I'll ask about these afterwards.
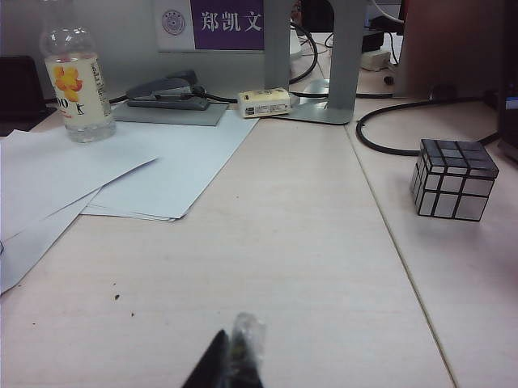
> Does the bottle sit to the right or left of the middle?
Left
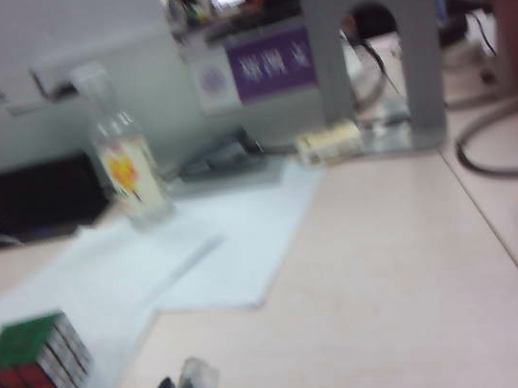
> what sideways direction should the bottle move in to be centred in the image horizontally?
Right
